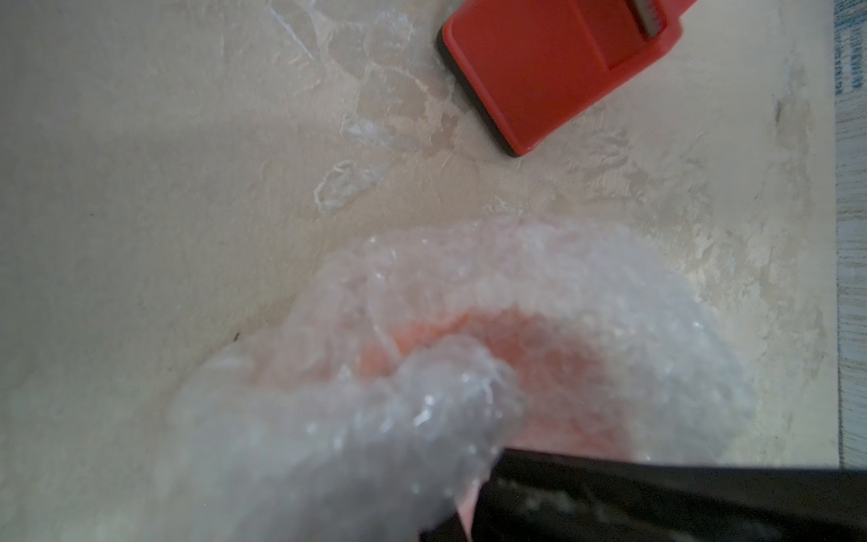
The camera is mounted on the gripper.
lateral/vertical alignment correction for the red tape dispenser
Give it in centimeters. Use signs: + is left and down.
(-4.5, -10.1)
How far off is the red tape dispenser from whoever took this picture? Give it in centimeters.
11.5
